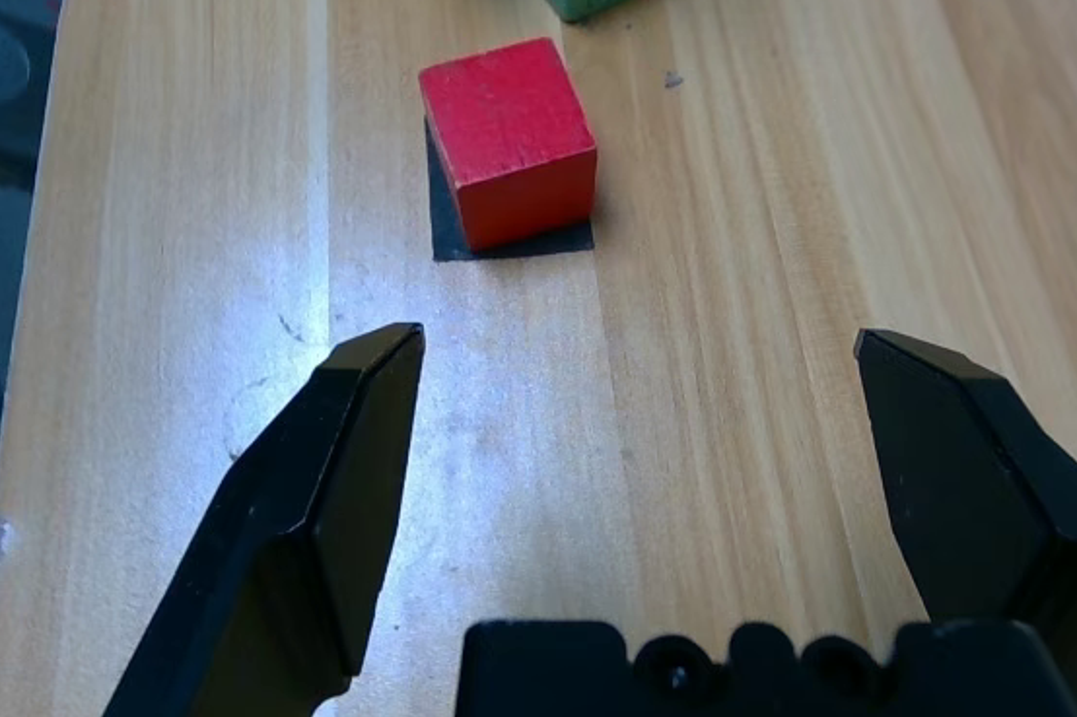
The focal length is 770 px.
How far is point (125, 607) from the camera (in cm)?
19.2
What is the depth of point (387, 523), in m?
0.107
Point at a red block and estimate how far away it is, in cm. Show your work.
Position in the image: (516, 146)
Edges: (485, 53), (543, 230)
Apparent span = √((543 − 485)² + (230 − 53)²) = 186 px
Physical span ≈ 5.3 cm
Distance = focal length × physical span / apparent span = 770 × 5.3 / 186 = 21.9 cm
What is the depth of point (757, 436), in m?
0.210
